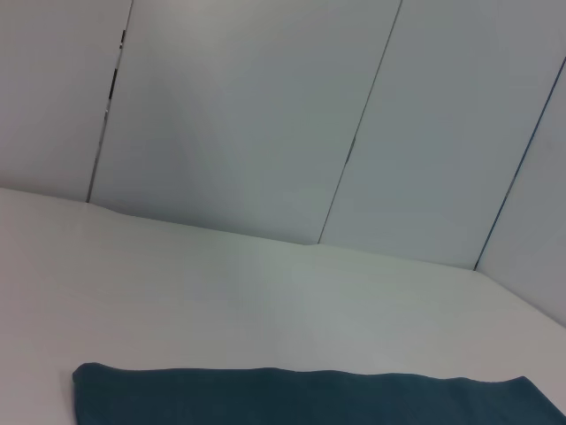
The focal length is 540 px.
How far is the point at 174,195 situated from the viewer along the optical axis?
2.815 ft

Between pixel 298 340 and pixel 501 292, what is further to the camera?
pixel 501 292

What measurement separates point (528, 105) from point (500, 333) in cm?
46.0

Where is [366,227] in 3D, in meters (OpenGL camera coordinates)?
(0.165, -0.022, -0.996)

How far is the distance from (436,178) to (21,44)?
71.5 cm

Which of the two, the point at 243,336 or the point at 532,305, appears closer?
the point at 243,336

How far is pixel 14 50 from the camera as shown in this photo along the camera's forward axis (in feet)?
2.357

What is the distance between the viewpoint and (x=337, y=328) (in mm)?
645

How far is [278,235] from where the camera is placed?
36.97 inches

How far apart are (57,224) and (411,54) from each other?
61.9 centimetres

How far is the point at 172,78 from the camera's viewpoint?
79.9 cm

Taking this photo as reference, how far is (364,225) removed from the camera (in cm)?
99.4

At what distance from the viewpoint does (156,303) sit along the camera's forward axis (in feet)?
1.872

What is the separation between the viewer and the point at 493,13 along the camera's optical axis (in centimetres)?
93.4

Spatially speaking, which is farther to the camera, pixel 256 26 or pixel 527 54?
pixel 527 54

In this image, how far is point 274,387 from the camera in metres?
0.483

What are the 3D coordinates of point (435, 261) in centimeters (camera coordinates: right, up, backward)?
(31.3, -9.0, -106.9)

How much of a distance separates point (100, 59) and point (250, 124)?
0.239m

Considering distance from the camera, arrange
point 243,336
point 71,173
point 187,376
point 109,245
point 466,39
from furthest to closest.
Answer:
point 466,39, point 71,173, point 109,245, point 243,336, point 187,376

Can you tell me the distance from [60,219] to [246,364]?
356 millimetres

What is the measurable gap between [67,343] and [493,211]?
2.868 feet

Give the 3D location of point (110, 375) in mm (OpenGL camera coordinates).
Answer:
(-132, -126, -428)

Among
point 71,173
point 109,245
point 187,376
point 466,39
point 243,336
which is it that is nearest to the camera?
point 187,376
